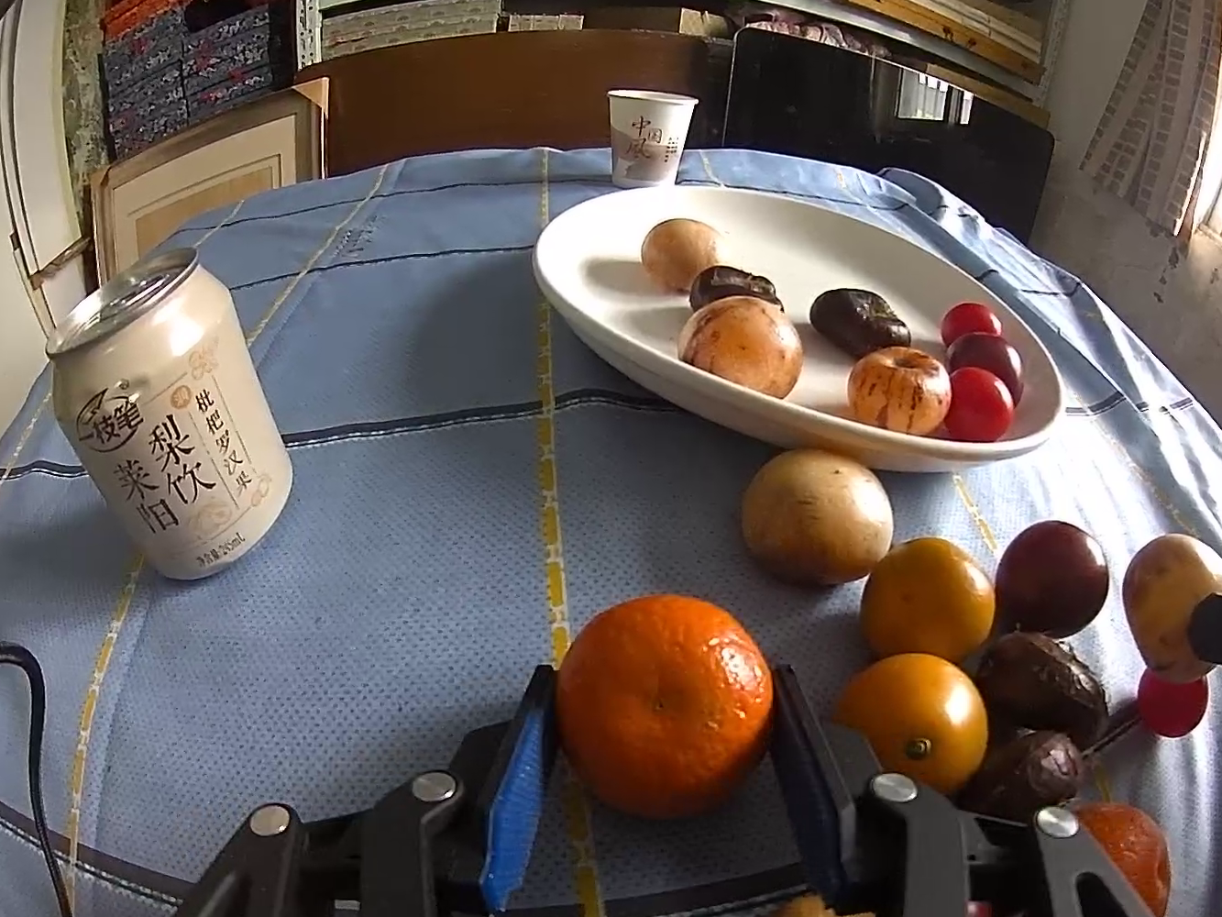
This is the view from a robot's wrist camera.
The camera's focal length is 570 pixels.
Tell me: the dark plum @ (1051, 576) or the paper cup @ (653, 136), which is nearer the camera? dark plum
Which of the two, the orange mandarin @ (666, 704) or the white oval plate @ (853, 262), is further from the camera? white oval plate
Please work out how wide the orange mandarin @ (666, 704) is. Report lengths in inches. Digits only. 1.6
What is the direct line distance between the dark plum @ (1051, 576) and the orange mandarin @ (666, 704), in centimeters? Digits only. 12.6
